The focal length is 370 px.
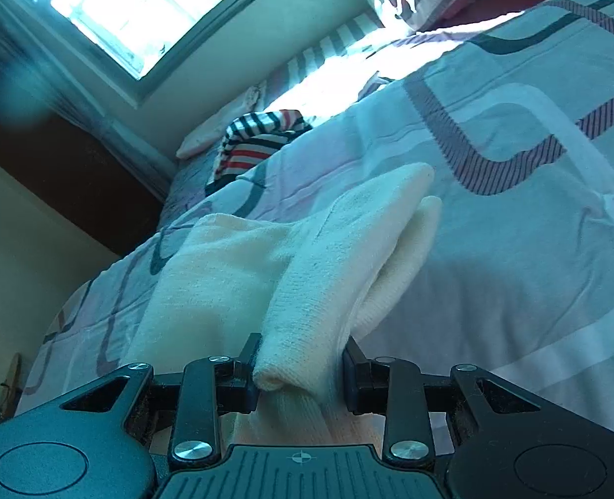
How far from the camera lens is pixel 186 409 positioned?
69 millimetres

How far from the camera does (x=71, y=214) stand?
2469 mm

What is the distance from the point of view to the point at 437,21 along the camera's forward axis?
988mm

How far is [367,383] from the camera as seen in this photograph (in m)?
0.093

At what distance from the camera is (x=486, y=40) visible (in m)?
0.335

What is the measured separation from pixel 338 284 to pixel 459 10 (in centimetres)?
123.2

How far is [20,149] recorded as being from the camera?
198.2 cm

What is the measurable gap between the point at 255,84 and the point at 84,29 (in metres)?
1.149

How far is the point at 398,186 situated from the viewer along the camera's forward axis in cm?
15.4

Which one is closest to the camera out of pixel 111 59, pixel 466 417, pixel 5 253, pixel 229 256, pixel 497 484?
pixel 497 484

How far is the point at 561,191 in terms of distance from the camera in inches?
7.85

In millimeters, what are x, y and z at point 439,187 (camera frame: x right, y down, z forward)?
(103, -49, 273)

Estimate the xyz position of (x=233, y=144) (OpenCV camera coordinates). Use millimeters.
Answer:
(-203, -291, 982)

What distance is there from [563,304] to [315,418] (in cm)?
15.2

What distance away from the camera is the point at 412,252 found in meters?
0.154

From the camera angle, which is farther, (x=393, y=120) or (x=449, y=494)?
(x=393, y=120)

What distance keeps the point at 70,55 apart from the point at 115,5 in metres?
0.387

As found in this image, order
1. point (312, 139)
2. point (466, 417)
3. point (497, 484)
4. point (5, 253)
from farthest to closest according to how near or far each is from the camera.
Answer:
point (5, 253), point (312, 139), point (466, 417), point (497, 484)

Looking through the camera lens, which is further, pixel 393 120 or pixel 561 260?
pixel 393 120

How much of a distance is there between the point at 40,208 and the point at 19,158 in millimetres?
483

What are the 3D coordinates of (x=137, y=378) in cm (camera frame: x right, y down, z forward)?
(-4.1, 3.1, 7.8)

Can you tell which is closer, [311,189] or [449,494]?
[449,494]

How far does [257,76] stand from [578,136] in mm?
1899
